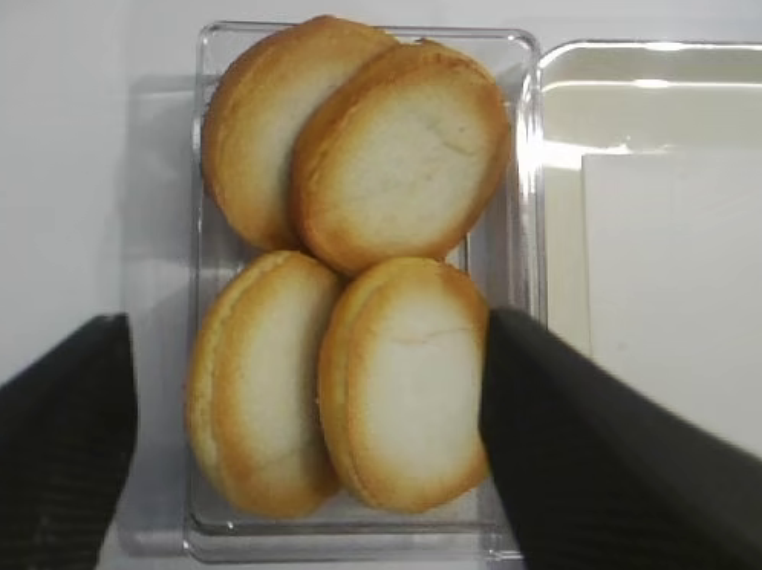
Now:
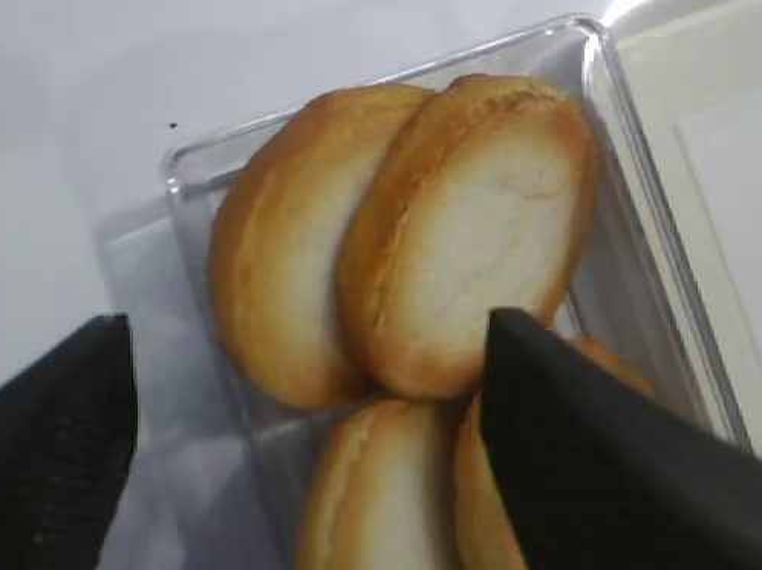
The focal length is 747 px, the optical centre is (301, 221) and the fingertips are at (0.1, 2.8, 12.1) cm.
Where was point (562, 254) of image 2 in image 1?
[465, 206]
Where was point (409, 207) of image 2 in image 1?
[359, 102]
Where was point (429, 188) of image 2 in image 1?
[377, 95]
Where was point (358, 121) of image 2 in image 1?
[344, 37]
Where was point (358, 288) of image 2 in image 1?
[308, 150]
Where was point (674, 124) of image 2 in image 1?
[577, 154]
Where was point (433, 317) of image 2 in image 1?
[355, 198]
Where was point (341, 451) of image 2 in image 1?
[260, 265]
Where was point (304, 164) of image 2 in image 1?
[297, 48]
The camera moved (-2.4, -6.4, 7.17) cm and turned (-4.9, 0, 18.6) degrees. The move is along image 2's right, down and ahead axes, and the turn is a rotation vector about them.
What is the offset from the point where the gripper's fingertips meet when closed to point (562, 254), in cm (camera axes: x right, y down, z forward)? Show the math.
In image 1: (465, 206)
Lens distortion: small
With the camera's turn undone = (465, 206) rotated by (4.9, 0, -18.6) degrees = (443, 91)
Disparity in y = 91 - 254 = -163 px
Pixels from centre = 91 - 221 = -130 px
Depth = (focal length * move down - pixels from centre * move ahead) / disparity = (747 * (-6.4) - (-130) * 7.17) / (-163) = (-4780.8 - (-932.1)) / (-163) = -3848.7 / (-163) = 23.6 cm
Right of the camera = (x - centre x) * depth / focal length = (562 - 301) * 23.6 / 747 = 8.2 cm
Down from the camera = (y - centre y) * depth / focal length = (254 - 221) * 23.6 / 747 = 1.0 cm
Offset = (right, down, depth) - fingertips = (8.2, 1.0, 23.6) - (0.1, 2.8, 12.1) = (8.1, -1.8, 11.5) cm
Is that point where the fingertips would close? no
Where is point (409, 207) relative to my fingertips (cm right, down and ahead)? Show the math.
In image 1: (359, 102)
Lens distortion: small
With the camera's turn undone = (359, 102) rotated by (4.9, 0, -18.6) degrees = (308, 24)
Disparity in y = 24 - 207 = -183 px
Pixels from centre = 24 - 221 = -197 px
Depth = (focal length * move down - pixels from centre * move ahead) / disparity = (747 * (-6.4) - (-197) * 7.17) / (-183) = (-4780.8 - (-1412.49)) / (-183) = -3368.31 / (-183) = 18.4 cm
Right of the camera = (x - centre x) * depth / focal length = (409 - 301) * 18.4 / 747 = 2.7 cm
Down from the camera = (y - centre y) * depth / focal length = (207 - 221) * 18.4 / 747 = -0.3 cm
Offset = (right, down, depth) - fingertips = (2.7, -0.3, 18.4) - (0.1, 2.8, 12.1) = (2.6, -3.1, 6.3) cm
Is that point where the fingertips would close? no
